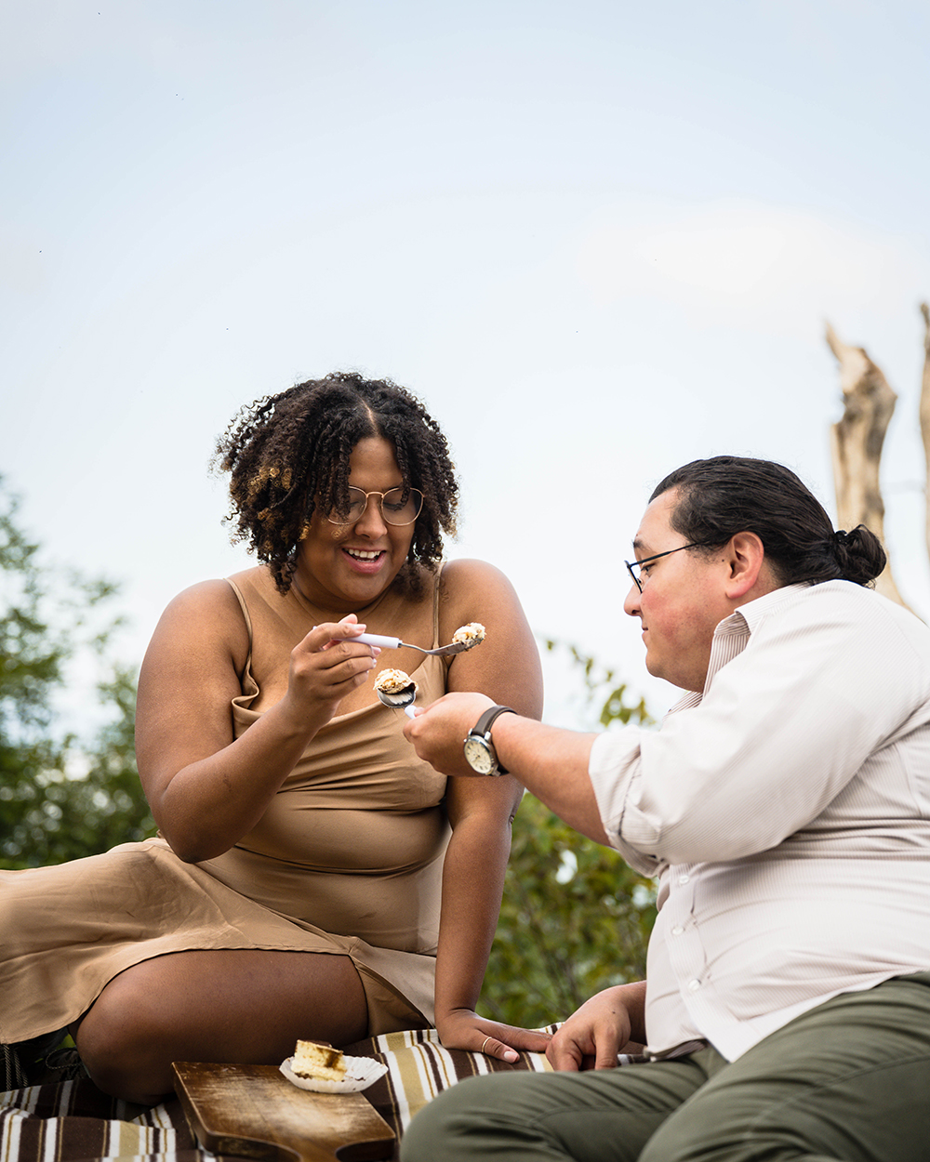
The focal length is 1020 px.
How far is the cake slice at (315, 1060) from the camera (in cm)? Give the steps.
Endpoints: (291, 1060), (344, 1060)
Actual size ≈ 11.1 cm
Size in the image = 344 − 291 = 53 px
Depth = focal length × actual size / size in the image = 1020 × 11.1 / 53 = 213.6 cm
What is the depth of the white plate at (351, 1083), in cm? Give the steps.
Endpoints: (280, 1071), (388, 1069)
Actual size ≈ 22.5 cm
Size in the image = √((388 − 280)² + (1071 − 1069)²) = 108 px
Depth = focal length × actual size / size in the image = 1020 × 22.5 / 108 = 212.5 cm
